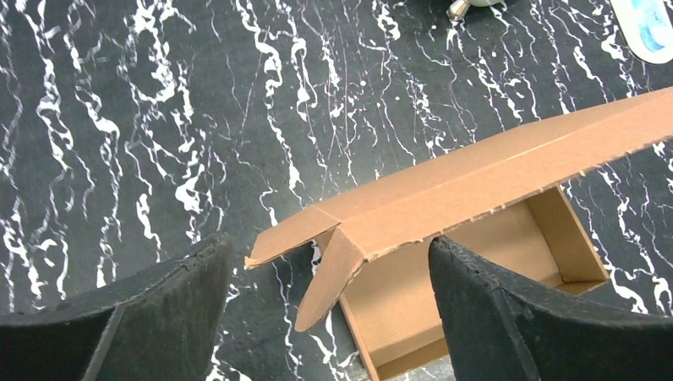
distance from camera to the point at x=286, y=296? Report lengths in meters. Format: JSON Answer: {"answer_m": 0.402}
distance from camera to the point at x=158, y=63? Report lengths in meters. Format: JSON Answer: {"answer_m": 0.471}
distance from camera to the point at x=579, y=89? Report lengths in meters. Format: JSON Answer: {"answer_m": 0.492}
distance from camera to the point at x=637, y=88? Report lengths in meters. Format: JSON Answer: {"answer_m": 0.497}
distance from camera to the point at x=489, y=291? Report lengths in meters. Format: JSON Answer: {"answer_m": 0.091}
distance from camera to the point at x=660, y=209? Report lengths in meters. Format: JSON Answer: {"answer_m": 0.452}
